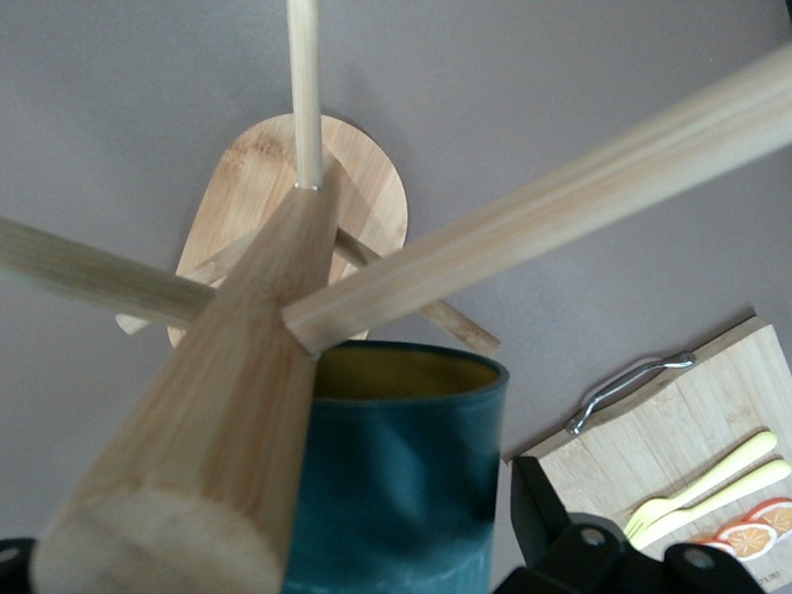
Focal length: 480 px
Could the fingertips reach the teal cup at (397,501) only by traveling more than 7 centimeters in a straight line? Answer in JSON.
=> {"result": false}
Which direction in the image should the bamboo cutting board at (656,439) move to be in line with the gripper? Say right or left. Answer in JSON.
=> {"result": "left"}
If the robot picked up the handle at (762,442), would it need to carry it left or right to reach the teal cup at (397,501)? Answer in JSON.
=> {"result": "left"}
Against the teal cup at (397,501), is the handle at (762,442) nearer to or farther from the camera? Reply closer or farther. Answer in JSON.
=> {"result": "farther"}
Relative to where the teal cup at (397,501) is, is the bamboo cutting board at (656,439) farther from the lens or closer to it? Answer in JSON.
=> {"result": "farther"}
